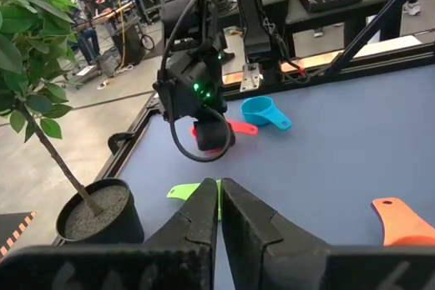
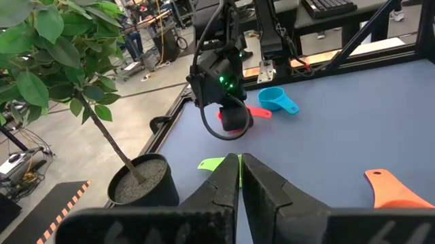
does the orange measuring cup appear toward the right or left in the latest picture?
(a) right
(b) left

(a)

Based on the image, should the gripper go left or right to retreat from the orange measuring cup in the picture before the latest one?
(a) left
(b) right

(a)

